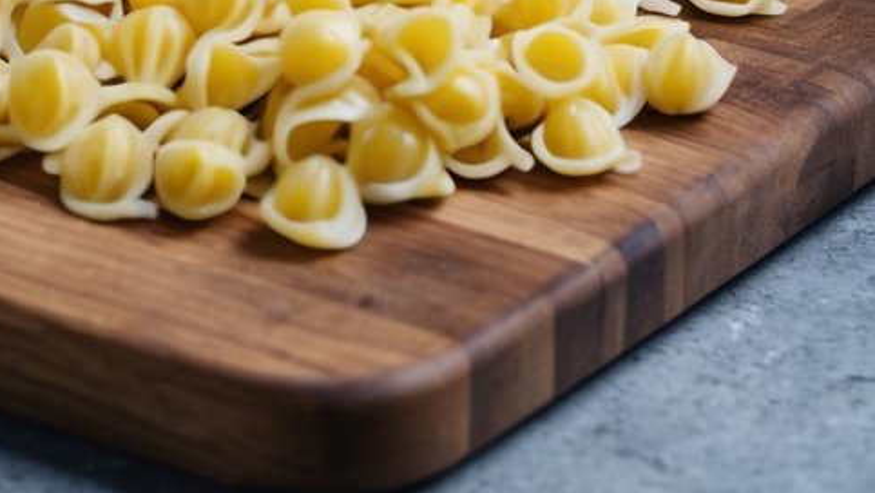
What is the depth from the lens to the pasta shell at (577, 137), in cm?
99.6
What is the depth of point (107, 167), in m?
0.989
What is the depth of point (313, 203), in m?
0.980
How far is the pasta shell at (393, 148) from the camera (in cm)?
98.7
